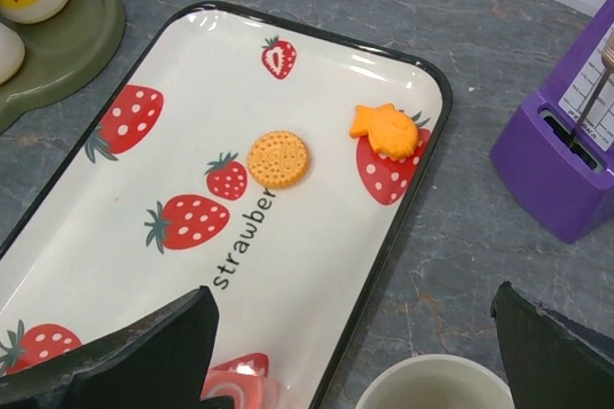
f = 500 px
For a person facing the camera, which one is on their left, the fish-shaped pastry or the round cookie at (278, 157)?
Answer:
the fish-shaped pastry
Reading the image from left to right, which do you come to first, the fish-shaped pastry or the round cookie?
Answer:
the round cookie
